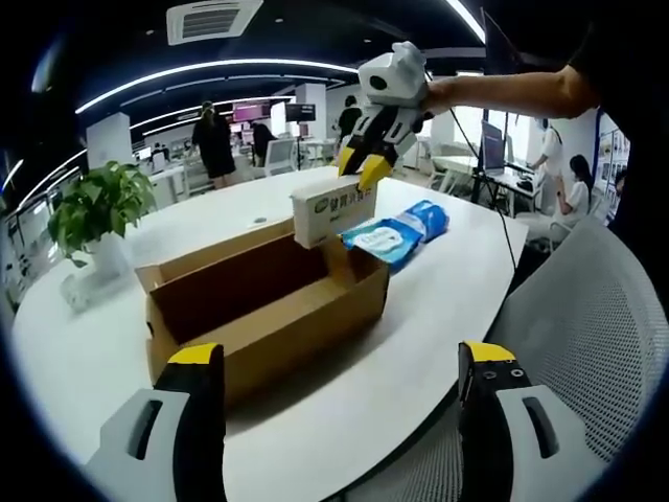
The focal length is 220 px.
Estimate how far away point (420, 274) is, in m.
0.39
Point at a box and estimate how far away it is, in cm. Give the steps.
Location: (330, 206)
Edge pixels: (324, 181), (343, 230)
Span in the image = sqrt((343 - 324)**2 + (230 - 181)**2) = 53 px
Physical span ~ 6.3 cm
Depth = focal length * physical span / span in the image = 220 * 6.3 / 53 = 26.2 cm
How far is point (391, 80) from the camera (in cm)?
19.1
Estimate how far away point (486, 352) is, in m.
0.08
